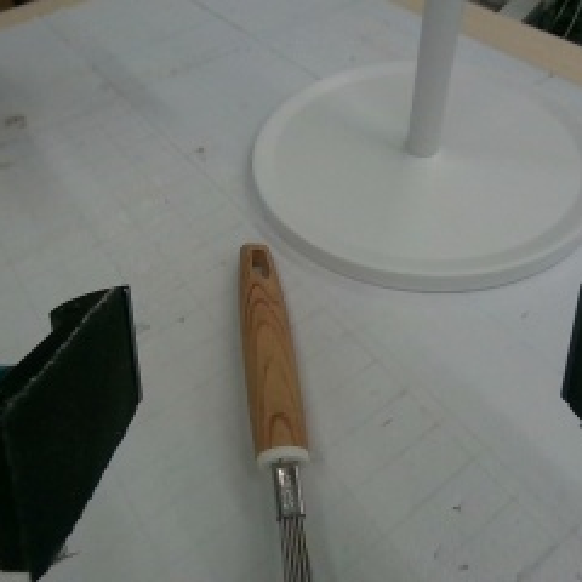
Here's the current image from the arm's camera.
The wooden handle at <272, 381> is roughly 0.8 inches across.
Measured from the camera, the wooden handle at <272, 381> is 8.3 inches away.
